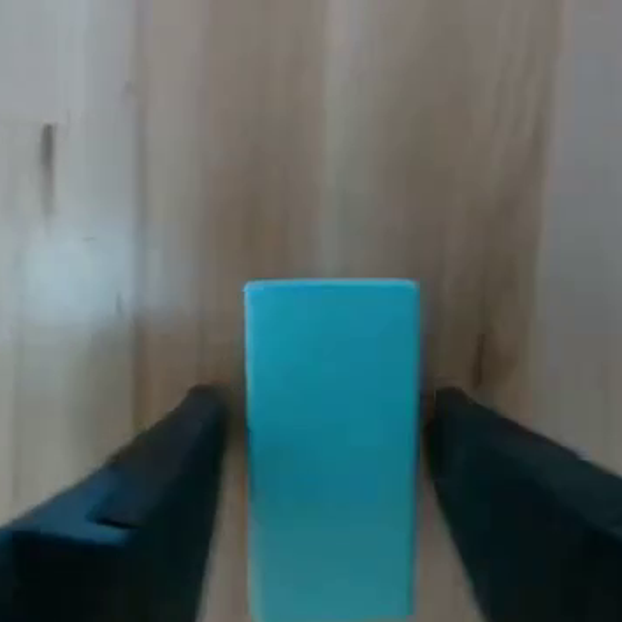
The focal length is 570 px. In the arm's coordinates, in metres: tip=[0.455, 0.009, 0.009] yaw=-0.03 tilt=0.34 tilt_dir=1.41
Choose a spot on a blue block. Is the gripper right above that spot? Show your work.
Blue block: at (332, 434)
Going straight down, the gripper lands at: (323, 416)
Offset right in the picture ≈ -0.001 m
Offset up in the picture ≈ 0.000 m
Picture right, in the arm's axes = (cos(yaw), sin(yaw)) = (cos(-0.03), sin(-0.03)) = (1.000, -0.030)
Picture up, in the arm's axes = (-sin(yaw), cos(yaw)) = (0.030, 1.000)
Move = offset right * picture right + offset up * picture up = -0.001 * (1.000, -0.030) + 0.000 * (0.030, 1.000) = (-0.001, 0.000) m
New position = tip + move = (0.455, 0.009) + (-0.001, 0.000) = (0.454, 0.009) m
Distance to move = sqrt((-0.001)^2 + 0.000^2) = 0.001 m
Lined up (within 0.02 m)? 0.001 < 0.02, so yes
